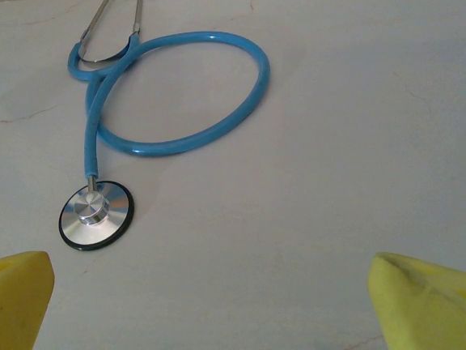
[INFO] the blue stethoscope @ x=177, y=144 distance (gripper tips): 12.6 centimetres.
